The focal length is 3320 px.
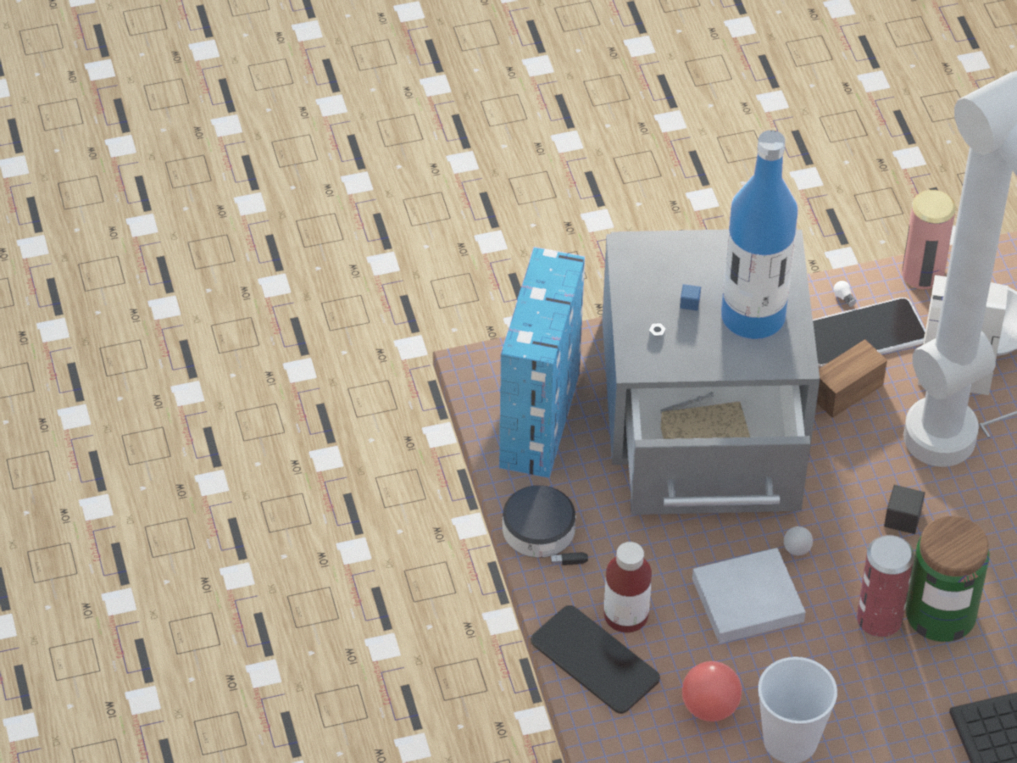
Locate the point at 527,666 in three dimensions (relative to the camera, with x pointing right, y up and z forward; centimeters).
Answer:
(2.6, -38.9, 453.1)

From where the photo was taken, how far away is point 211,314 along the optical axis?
4.91 meters

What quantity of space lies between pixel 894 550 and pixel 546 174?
1.51m

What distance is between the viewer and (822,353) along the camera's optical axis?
13.283ft

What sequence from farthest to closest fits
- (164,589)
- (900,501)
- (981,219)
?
(164,589) > (900,501) > (981,219)

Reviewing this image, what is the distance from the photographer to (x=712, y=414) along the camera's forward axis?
394.1 centimetres

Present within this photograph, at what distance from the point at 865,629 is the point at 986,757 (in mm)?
214

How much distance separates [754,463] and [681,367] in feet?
0.46

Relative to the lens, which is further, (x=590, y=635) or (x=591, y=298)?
(x=591, y=298)

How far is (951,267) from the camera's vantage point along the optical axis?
3717 millimetres

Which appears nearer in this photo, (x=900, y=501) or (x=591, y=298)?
(x=900, y=501)

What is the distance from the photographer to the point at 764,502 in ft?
12.53

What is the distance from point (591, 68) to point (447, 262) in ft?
1.51

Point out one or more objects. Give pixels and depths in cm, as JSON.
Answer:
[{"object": "ball", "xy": [711, 691], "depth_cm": 368.2}, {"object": "block", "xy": [850, 378], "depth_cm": 397.4}]

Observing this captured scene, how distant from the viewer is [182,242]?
5.00 metres

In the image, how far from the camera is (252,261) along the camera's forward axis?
497.5cm

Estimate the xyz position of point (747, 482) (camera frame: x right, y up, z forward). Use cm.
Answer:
(27.6, -11.7, 384.8)

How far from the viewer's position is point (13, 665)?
4524mm
